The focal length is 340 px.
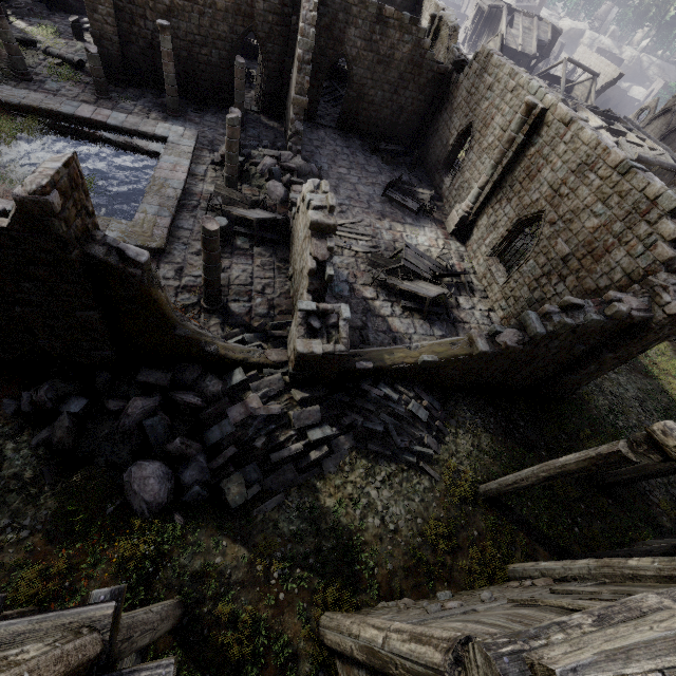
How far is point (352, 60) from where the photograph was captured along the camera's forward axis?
2011 cm

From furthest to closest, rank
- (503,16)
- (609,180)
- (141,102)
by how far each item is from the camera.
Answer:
(503,16), (141,102), (609,180)

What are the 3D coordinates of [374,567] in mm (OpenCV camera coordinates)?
(860, 5419, 7973)

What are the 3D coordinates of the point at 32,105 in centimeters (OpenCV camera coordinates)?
(-1388, -1057, 1534)

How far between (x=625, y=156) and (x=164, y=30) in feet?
66.0

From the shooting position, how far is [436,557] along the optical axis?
850 centimetres

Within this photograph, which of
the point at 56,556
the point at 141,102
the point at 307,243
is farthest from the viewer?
the point at 141,102

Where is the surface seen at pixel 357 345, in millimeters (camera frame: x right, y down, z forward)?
(707, 287, 12234)

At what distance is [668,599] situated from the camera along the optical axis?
388 centimetres

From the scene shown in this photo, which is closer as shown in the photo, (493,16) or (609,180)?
(609,180)

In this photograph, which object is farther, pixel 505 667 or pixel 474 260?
pixel 474 260

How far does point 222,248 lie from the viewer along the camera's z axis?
13531mm

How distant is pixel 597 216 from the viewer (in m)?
11.5

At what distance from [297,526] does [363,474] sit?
7.28 ft

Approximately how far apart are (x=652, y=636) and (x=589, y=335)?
8.96 m

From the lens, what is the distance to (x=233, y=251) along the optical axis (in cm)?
1358

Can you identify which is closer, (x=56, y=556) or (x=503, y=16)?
(x=56, y=556)

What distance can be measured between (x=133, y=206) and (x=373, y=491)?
1432cm

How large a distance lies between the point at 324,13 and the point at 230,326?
18776 millimetres

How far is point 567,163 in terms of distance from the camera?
1273cm

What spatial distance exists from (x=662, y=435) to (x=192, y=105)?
25.7 m

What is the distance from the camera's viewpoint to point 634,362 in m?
17.1

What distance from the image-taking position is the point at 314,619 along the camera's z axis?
23.1 feet
